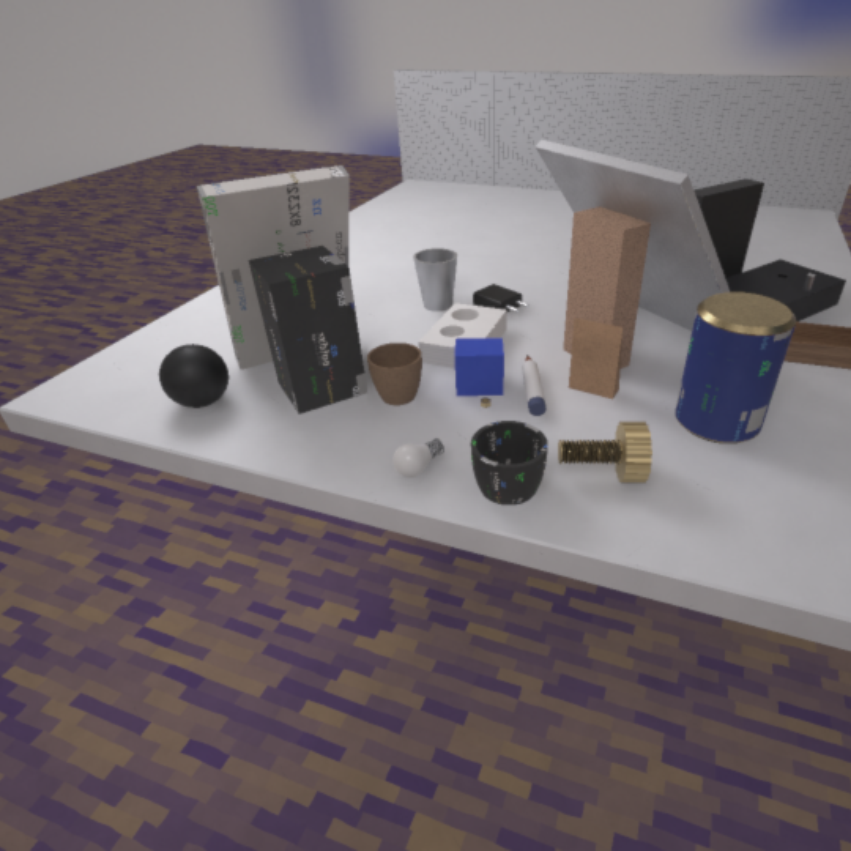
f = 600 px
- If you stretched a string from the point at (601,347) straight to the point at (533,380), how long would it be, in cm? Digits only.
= 7.0
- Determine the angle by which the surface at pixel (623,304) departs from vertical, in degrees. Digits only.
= 0
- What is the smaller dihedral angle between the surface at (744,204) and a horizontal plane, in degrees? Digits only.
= 90
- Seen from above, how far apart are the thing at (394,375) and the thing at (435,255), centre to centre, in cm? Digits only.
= 21.2
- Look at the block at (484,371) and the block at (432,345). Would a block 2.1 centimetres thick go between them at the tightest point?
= No
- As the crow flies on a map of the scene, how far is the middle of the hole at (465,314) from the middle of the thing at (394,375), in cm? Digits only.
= 14.4
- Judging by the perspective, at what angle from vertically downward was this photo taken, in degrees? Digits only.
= 55
